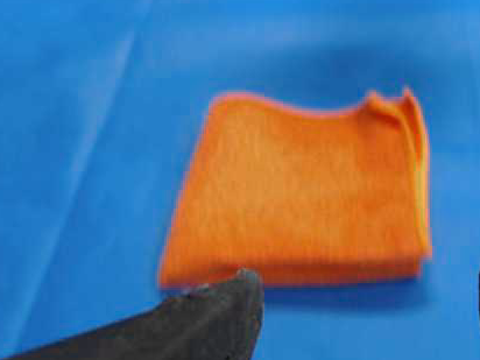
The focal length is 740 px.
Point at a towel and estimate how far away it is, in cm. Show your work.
Position in the image: (296, 195)
Endpoints: (181, 191), (426, 185)
Size in pixels = √((426 − 181)² + (191 − 185)²) = 245 px
Actual size ≈ 14.7 cm
Depth = focal length × actual size / size in pixels = 740 × 14.7 / 245 = 44.4 cm
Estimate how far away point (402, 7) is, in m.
0.598
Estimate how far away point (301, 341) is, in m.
0.372
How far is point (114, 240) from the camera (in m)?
0.426
